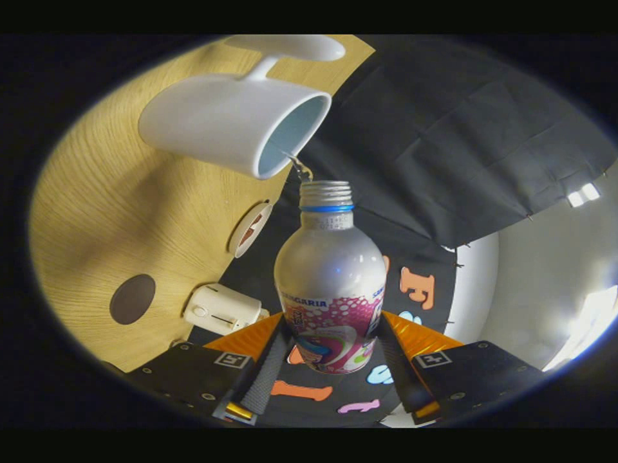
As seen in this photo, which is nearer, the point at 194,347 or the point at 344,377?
the point at 194,347

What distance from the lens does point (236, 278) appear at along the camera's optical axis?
0.783m

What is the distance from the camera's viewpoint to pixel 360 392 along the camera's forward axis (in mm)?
674

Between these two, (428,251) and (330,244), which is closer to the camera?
(330,244)

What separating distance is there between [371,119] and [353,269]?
0.753 metres

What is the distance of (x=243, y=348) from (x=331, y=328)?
4.9cm

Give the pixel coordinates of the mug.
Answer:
[232,123]

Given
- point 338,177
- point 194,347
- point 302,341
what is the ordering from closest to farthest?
point 194,347
point 302,341
point 338,177

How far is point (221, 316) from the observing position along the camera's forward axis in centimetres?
44.3

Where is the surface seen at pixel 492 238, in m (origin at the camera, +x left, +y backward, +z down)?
(-1.937, -1.620, 0.057)

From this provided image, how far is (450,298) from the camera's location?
1025mm

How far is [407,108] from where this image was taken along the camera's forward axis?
0.549m

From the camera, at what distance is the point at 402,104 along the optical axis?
21.42 inches

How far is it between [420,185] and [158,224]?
906mm

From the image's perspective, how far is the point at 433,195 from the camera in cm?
80.5

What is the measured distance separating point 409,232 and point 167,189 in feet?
3.668

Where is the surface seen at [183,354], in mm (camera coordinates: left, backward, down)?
(61, -68, 63)

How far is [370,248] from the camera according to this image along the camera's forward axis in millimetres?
105
